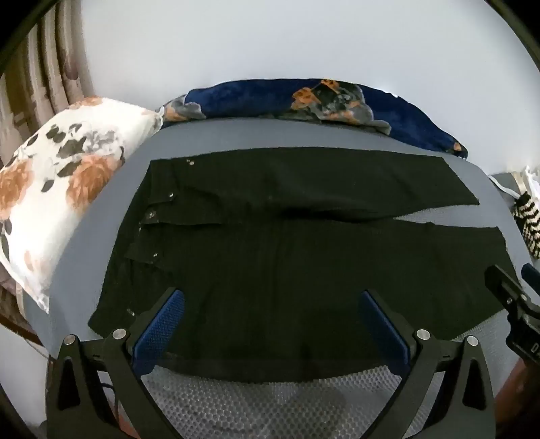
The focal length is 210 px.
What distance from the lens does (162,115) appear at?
52.1 centimetres

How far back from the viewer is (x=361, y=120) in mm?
470

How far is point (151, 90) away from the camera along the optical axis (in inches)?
21.27

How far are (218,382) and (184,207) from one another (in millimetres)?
245

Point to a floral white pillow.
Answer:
(57, 189)

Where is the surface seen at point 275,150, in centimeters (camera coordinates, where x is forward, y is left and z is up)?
(41.4, -1.2, 16.2)

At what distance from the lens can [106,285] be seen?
21.7 cm

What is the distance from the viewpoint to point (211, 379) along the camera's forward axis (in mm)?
162

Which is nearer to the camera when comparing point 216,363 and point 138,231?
point 216,363

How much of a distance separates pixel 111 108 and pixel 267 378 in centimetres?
76.8

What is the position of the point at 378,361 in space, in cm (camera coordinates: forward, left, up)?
(17.0, -11.8, -14.6)

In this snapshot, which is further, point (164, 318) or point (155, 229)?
point (155, 229)

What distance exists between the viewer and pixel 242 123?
512 millimetres

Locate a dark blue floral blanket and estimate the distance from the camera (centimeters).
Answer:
[303,101], 46.9 centimeters

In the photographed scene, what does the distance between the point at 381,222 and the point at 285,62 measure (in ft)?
1.707

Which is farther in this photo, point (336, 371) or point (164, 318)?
point (336, 371)

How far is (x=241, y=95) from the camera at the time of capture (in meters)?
0.473

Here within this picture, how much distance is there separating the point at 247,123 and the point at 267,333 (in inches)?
20.04

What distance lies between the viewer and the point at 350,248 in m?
0.264
